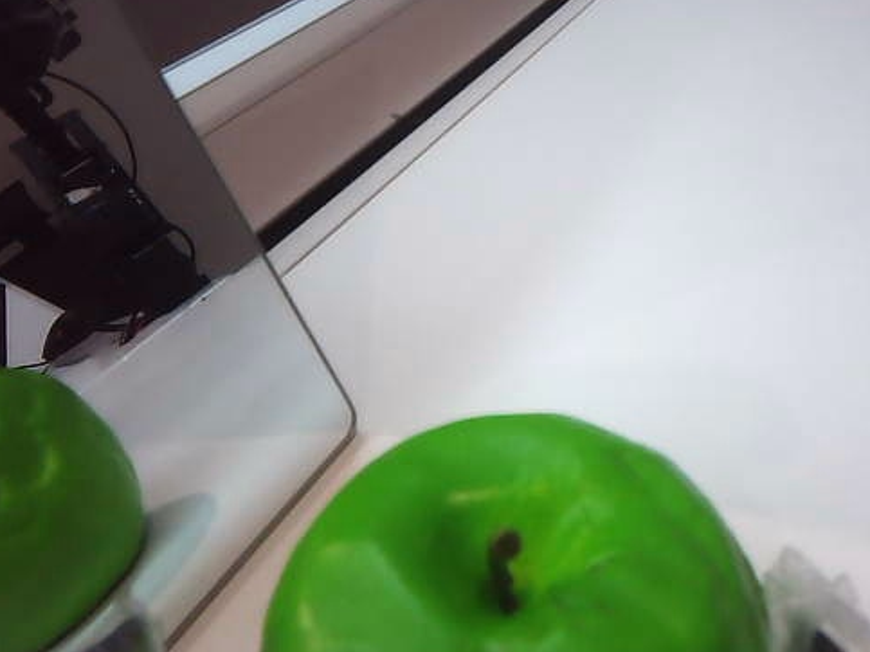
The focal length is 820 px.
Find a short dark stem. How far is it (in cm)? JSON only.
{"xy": [505, 544], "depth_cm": 11.8}
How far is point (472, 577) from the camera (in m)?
0.115
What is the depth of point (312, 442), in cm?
21.6
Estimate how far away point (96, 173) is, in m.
0.166
